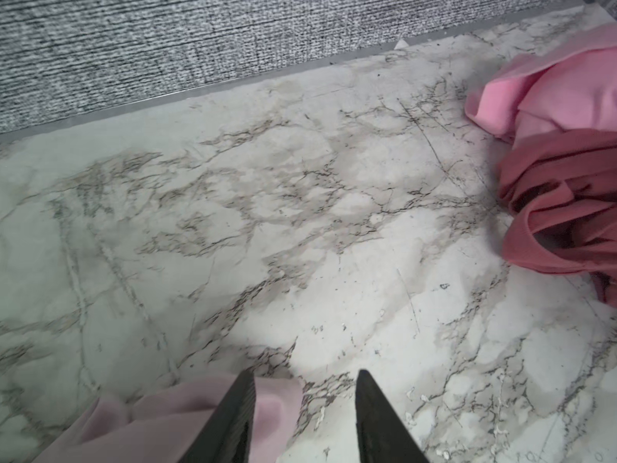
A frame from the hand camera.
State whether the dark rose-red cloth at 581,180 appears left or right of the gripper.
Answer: Right
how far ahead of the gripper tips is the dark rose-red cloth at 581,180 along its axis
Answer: Approx. 153 mm
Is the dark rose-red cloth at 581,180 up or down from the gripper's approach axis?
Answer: Up
